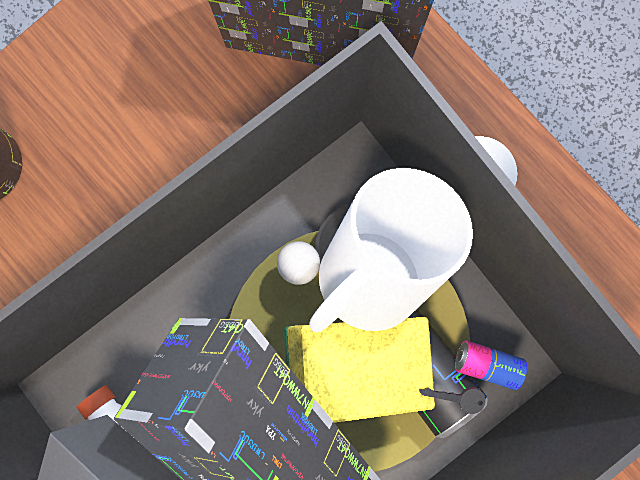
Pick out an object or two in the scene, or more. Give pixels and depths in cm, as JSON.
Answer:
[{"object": "sponge", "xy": [363, 368], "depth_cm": 52.4}, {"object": "battery", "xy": [491, 365], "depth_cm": 56.2}]

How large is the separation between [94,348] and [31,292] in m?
0.224

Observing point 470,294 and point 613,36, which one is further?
point 613,36

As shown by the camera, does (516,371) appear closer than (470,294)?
Yes

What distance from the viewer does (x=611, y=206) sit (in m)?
0.658

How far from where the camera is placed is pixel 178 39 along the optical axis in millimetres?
674

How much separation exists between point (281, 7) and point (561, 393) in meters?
0.383

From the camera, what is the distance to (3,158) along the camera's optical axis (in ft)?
2.037

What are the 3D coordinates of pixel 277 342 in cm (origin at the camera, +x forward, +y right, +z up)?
(64.2, -3.8, -9.1)

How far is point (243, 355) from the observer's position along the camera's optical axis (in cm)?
41.7

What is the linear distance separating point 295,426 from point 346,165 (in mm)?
281

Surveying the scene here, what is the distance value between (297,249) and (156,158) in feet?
0.597

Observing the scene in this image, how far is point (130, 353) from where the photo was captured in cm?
64.6

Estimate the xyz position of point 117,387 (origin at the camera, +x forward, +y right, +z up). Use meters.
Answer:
(0.643, -0.180, -0.131)

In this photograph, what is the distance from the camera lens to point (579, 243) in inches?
25.81

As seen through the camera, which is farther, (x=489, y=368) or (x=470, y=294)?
(x=470, y=294)

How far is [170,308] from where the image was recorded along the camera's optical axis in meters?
0.649

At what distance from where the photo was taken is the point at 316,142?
0.609 m
